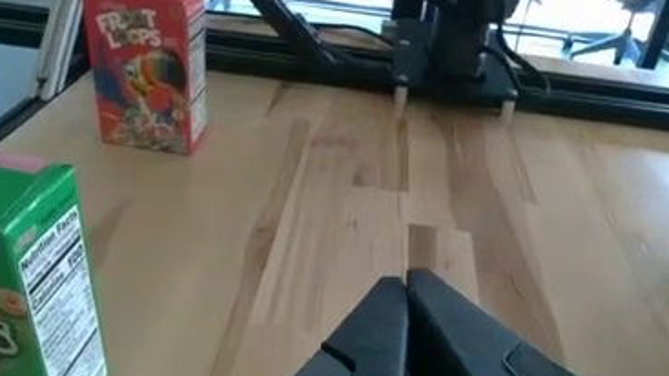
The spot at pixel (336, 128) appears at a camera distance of 530 mm.
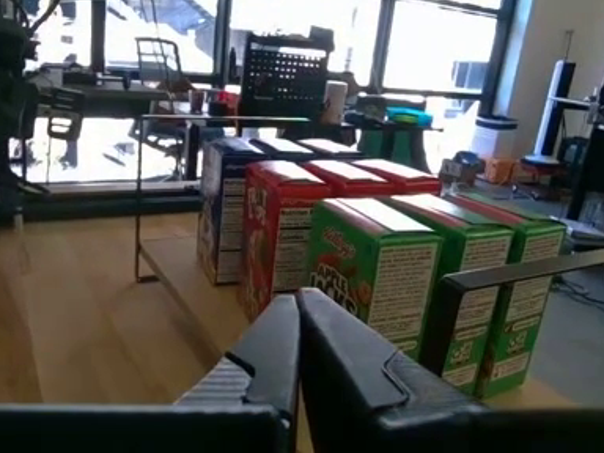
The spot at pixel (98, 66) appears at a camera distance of 1441 mm.
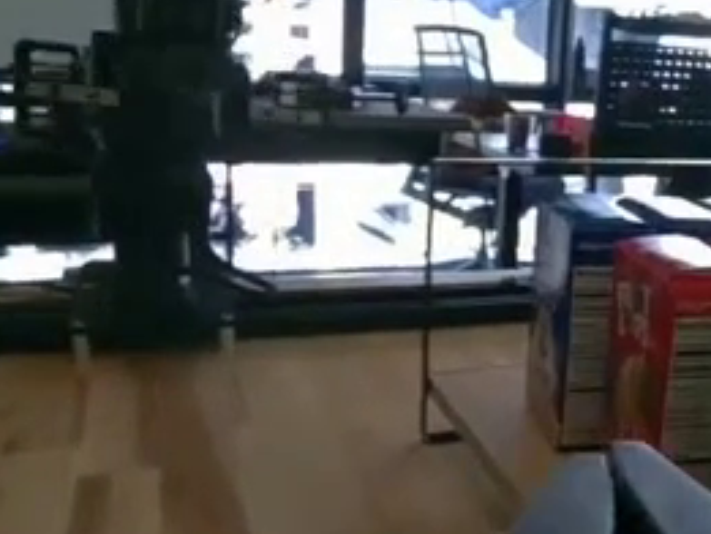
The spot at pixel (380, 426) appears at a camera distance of 595 mm.
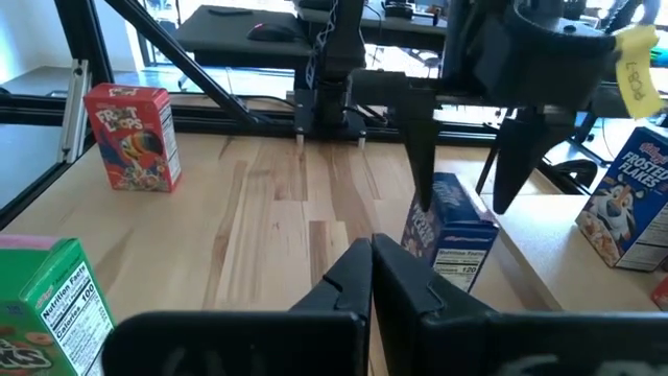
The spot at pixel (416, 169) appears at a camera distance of 240 mm.
